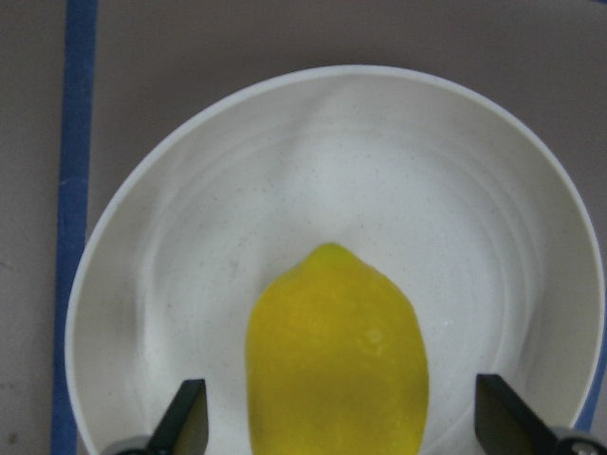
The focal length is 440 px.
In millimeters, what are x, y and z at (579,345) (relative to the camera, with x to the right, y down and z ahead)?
(111, 47, 177)

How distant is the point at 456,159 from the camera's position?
169 mm

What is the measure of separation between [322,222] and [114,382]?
0.097 metres

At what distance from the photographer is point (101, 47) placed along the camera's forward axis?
0.152 m

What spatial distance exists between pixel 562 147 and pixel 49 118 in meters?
0.201

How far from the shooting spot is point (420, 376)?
0.433 feet

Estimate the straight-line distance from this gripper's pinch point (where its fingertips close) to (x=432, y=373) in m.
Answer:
0.055

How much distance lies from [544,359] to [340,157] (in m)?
0.123

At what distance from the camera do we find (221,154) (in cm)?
15.4

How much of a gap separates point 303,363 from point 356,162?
7.9 centimetres

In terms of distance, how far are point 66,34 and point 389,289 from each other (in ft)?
0.459

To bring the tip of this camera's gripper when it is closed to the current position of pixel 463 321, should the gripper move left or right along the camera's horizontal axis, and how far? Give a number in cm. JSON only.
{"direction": "right", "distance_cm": 5.6}

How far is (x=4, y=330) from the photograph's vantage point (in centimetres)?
16.6

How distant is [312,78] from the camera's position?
0.141m

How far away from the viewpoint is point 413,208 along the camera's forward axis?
0.176 m

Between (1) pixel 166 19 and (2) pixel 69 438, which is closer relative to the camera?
(1) pixel 166 19

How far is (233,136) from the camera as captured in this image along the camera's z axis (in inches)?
5.89

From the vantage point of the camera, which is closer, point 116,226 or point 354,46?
point 116,226

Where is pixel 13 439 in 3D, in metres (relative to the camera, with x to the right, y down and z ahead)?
(-0.116, 0.084, 0.174)

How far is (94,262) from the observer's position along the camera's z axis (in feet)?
0.458

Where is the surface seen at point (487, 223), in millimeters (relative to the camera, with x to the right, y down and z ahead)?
(74, -2, 179)

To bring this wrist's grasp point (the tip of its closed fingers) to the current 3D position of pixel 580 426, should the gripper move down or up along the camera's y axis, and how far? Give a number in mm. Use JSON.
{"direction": "down", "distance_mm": 40}

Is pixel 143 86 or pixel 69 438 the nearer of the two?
pixel 143 86

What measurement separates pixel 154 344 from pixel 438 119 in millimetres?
135

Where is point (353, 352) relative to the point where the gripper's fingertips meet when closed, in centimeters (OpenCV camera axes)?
(0.1, -2.3, -3.6)
